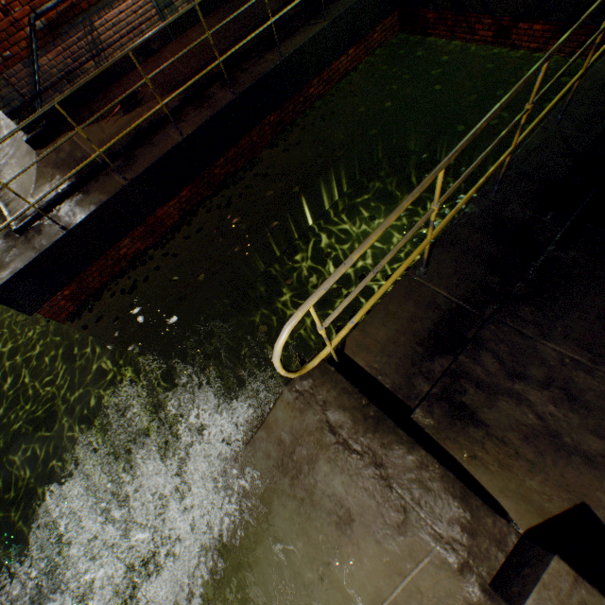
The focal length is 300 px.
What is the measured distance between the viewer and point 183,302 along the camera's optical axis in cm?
753

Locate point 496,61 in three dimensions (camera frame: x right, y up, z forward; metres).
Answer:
(4.16, 5.15, 6.47)

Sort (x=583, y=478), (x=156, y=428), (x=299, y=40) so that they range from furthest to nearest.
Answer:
1. (x=156, y=428)
2. (x=299, y=40)
3. (x=583, y=478)

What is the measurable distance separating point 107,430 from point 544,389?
10.5 m

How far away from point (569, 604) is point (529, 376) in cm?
133

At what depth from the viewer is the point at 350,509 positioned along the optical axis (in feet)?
7.23

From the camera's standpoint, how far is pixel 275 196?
7676 mm

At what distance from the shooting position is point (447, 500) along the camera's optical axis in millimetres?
1970

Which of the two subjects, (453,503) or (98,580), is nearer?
(453,503)

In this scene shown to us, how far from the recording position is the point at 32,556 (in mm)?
7941

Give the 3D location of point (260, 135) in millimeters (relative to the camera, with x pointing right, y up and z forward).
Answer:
(-892, 3540, 6418)

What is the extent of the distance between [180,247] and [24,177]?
2.99m

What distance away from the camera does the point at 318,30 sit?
5.95m

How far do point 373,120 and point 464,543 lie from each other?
379 inches

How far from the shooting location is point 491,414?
2.25 meters

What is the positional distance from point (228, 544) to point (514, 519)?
2.10m

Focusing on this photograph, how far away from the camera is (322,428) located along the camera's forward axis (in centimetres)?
235

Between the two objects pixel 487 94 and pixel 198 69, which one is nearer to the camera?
pixel 198 69

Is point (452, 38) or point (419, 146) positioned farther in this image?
point (419, 146)

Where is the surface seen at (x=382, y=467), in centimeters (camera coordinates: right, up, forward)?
(56, -117, 214)

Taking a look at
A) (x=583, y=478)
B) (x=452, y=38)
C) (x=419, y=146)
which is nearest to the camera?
(x=583, y=478)

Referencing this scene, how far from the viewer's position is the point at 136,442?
8.35 m

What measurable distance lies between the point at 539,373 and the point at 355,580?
1998mm
